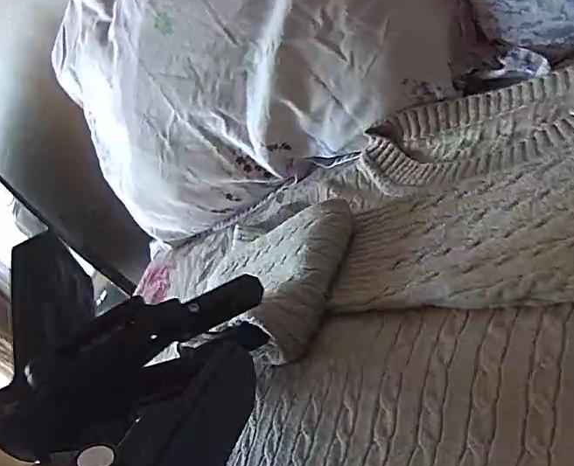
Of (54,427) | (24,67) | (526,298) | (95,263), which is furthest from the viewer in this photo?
(95,263)

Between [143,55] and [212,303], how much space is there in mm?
294

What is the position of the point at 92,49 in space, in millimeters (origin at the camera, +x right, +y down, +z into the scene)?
(-226, -192, 549)

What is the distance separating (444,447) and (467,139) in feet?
0.727

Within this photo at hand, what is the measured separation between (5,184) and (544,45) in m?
1.003

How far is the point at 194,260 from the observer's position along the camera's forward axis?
0.637 metres

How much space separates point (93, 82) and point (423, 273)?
46.3 centimetres

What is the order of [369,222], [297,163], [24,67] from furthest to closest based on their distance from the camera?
[24,67], [297,163], [369,222]

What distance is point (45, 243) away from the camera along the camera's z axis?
0.963 feet

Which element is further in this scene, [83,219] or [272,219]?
[83,219]

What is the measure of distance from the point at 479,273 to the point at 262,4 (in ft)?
0.844

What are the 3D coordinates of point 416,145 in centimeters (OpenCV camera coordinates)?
(9.6, -6.6, 39.1)

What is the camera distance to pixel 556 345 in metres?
0.193

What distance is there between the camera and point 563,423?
0.558 feet

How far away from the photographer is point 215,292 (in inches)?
11.03

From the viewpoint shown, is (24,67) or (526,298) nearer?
(526,298)

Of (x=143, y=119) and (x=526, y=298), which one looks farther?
(x=143, y=119)

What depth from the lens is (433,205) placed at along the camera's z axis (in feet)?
1.077

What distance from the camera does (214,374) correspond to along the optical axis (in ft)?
0.334

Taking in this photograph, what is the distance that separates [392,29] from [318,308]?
195mm

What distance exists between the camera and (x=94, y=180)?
106.7cm

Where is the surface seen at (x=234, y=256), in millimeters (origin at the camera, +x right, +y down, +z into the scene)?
(-53, 23, 537)

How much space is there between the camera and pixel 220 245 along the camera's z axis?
60.3cm
